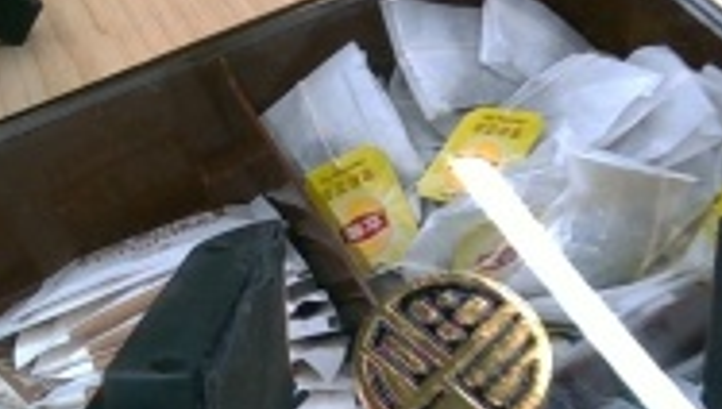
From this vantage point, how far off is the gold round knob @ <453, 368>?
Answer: Its depth is about 137 mm.
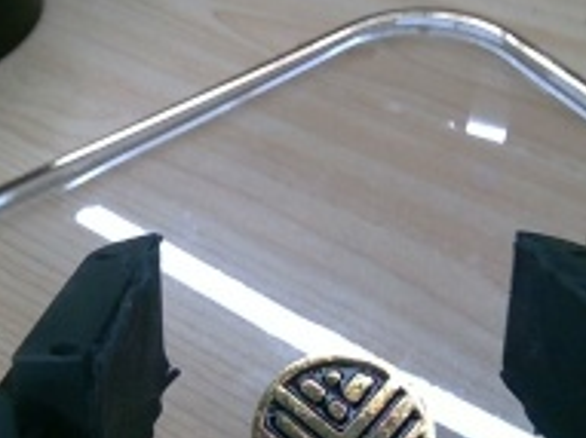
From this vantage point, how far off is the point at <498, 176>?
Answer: Its depth is about 191 mm.
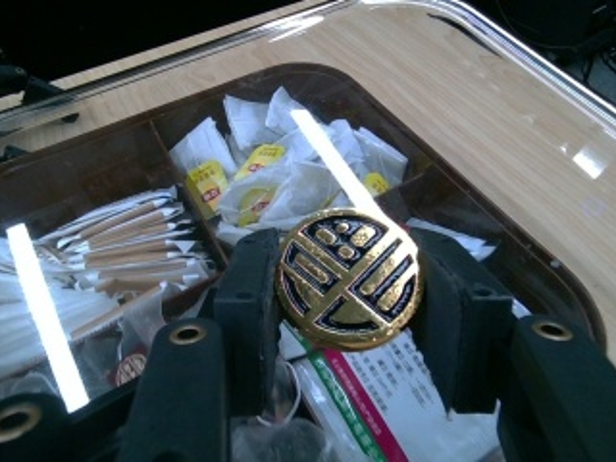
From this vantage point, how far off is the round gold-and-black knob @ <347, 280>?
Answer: Its depth is about 84 mm.
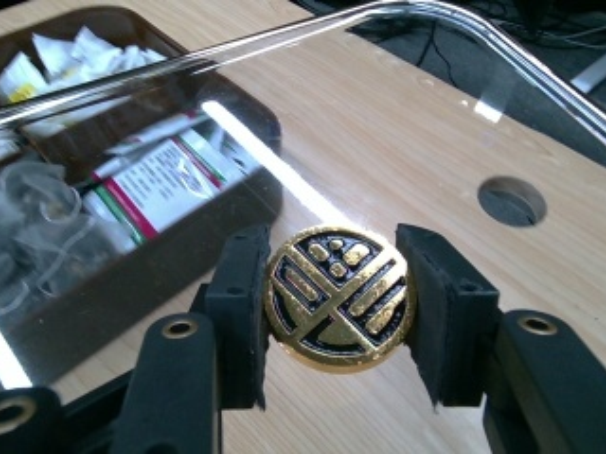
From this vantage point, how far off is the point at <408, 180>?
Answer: Its depth is about 320 mm.
